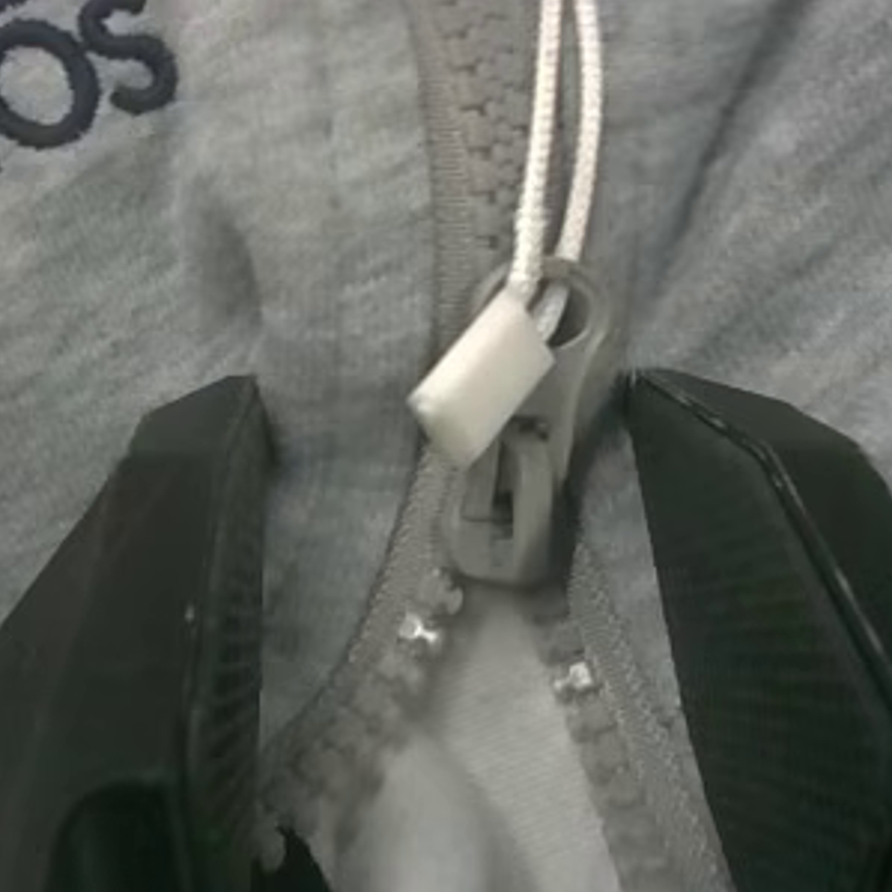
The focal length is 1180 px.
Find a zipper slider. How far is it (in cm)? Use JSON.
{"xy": [496, 529], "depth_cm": 10.2}
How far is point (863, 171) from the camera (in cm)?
10.3
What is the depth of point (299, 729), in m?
0.098
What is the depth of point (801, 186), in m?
0.104
